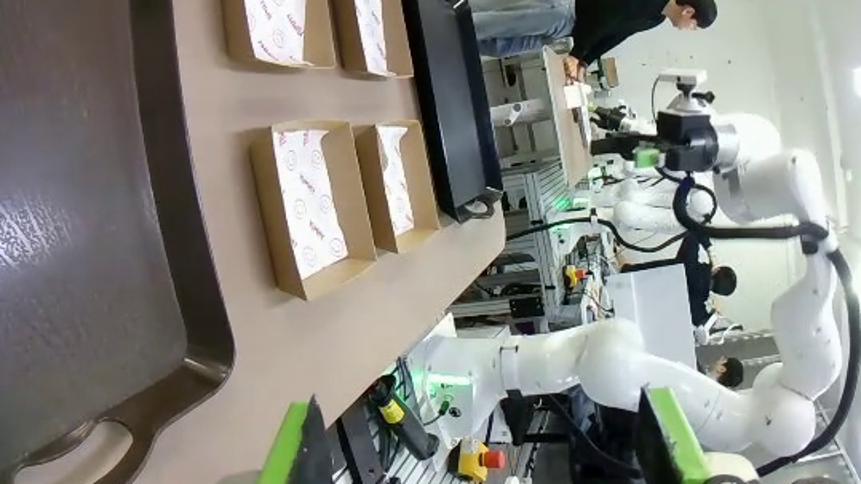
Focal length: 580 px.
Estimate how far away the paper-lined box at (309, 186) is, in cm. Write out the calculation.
Actual size ≈ 15.5 cm
Edge pixels: (297, 122), (330, 290)
Size in the image = √((330 - 297)² + (290 - 122)²) = 171 px
Distance = focal length · actual size / size in the image = 580 · 15.5 / 171 = 52.6 cm
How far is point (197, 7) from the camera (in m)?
0.384
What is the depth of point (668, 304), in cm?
273.9
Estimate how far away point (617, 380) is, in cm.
89.8
